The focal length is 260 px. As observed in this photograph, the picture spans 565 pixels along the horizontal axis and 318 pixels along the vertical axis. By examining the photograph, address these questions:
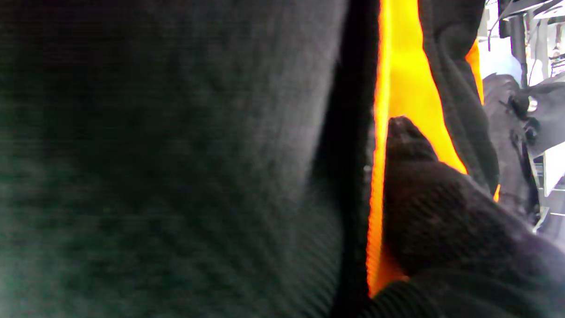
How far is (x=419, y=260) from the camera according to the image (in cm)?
8.6

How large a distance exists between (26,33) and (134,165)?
0.041 meters

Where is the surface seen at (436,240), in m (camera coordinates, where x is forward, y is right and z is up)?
(0.084, 0.050, -0.027)

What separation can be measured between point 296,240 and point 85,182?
0.060m

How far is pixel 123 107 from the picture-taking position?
0.066 metres

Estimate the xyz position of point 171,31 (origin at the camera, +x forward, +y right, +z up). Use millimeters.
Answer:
(68, -30, 34)

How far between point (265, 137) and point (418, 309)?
6.5 centimetres

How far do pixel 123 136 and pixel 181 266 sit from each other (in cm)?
3.8

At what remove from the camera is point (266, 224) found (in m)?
0.074

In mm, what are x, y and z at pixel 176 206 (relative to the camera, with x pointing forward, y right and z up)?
(68, -29, -13)

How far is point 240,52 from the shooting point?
0.240ft

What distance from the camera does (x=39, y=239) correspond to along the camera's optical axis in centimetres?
6.1

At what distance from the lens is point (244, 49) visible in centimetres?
7.4

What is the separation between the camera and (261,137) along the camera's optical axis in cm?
7.5

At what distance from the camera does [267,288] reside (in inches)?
2.84

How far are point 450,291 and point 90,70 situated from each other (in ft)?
0.378

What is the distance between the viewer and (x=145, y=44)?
66mm
